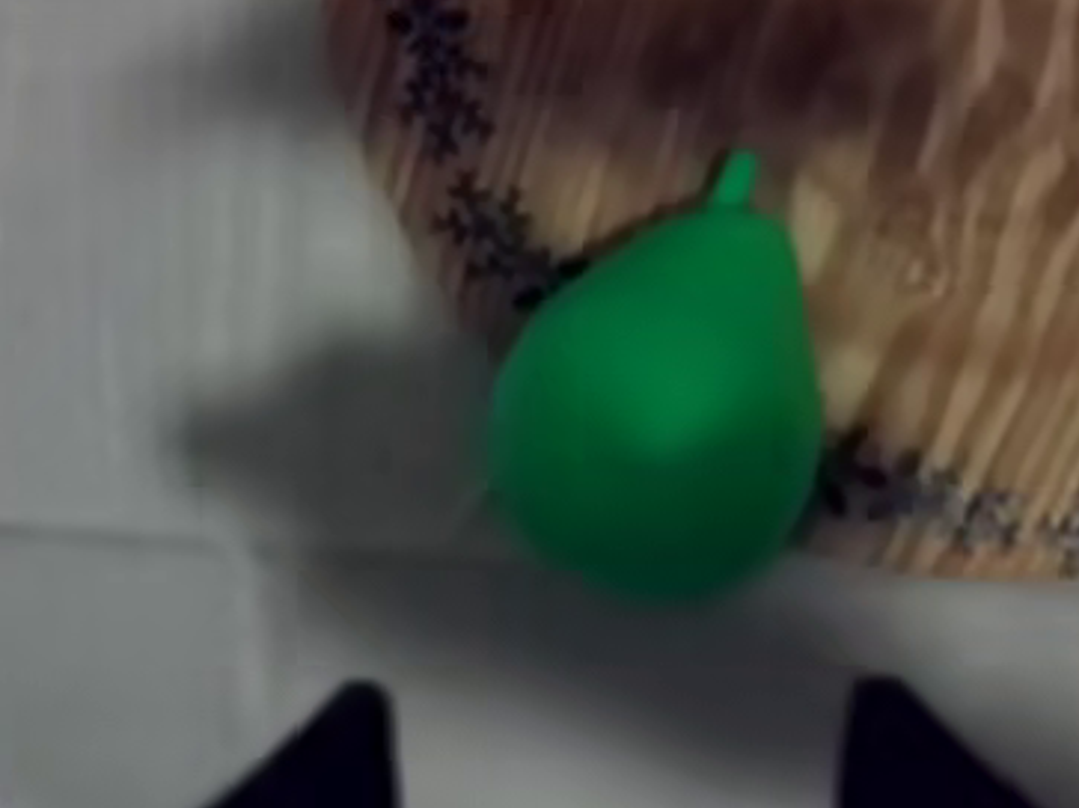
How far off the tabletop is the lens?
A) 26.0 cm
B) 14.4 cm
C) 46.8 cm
A)
